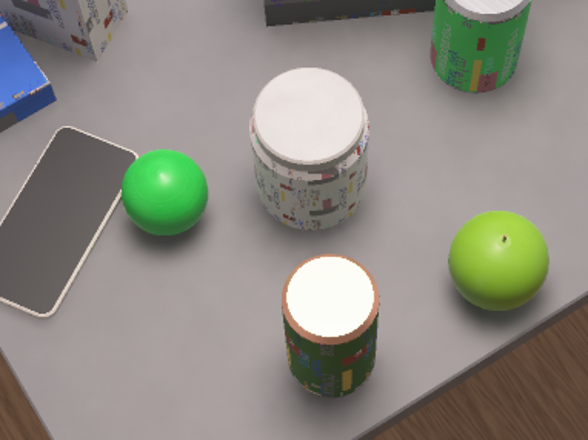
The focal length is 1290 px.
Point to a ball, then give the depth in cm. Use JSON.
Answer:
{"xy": [165, 193], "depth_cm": 96.6}

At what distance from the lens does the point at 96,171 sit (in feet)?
3.41

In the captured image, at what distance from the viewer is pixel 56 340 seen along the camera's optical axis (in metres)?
0.98

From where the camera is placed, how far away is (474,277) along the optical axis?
935mm

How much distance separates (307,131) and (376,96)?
6.14 inches

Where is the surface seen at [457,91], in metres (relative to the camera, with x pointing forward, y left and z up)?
(1.069, -0.136, 0.107)

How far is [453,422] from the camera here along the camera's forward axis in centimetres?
176.6

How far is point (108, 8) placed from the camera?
1.07 meters

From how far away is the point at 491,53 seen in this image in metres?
1.01

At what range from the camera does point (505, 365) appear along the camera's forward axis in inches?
70.83

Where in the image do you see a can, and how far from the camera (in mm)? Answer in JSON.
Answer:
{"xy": [330, 323], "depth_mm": 852}

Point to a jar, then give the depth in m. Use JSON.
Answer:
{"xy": [310, 148], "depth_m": 0.925}

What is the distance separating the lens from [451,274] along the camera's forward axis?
3.148ft

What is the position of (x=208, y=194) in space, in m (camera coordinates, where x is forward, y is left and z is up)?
(1.035, 0.068, 0.020)
